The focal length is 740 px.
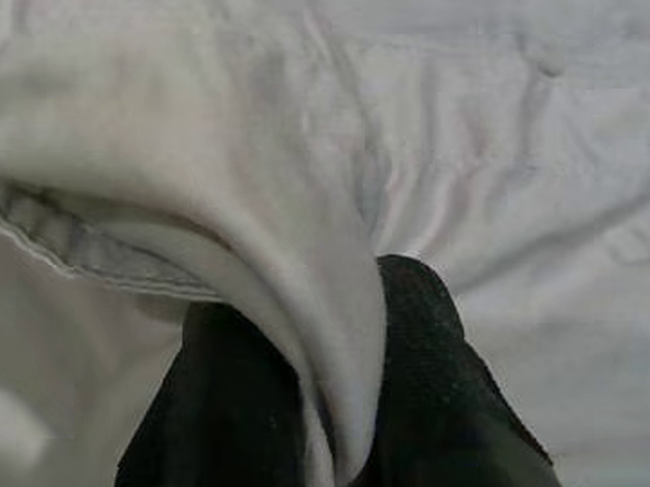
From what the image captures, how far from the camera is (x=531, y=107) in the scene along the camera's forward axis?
18.7cm

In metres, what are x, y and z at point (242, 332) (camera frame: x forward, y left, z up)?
(0.066, 0.007, -0.008)

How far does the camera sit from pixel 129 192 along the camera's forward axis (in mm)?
76

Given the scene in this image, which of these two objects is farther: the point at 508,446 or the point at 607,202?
the point at 607,202

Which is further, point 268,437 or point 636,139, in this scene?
point 636,139

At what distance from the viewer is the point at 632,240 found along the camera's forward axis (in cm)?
17.5

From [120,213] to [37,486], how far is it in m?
0.062

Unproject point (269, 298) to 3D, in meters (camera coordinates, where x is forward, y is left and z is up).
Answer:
(0.065, 0.005, -0.005)

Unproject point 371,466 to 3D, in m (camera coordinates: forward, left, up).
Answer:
(0.062, -0.004, -0.019)

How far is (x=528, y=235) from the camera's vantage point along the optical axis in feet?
0.511

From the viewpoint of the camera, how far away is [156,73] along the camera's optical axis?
0.265 ft

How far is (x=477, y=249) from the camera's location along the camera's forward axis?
0.142 meters

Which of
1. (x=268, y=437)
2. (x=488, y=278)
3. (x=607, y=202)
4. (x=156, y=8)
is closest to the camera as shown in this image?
(x=268, y=437)

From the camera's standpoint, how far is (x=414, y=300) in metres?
0.071

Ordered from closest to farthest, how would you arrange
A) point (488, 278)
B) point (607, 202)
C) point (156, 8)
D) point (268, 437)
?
point (268, 437) < point (156, 8) < point (488, 278) < point (607, 202)

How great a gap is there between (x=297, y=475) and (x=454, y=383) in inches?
0.61

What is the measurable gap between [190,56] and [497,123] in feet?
0.350

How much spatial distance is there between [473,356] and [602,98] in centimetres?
15.3

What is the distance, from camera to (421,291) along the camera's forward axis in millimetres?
73

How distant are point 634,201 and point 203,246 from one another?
142 millimetres

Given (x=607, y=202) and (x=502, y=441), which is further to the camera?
(x=607, y=202)

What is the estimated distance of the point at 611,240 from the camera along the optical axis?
0.171 metres
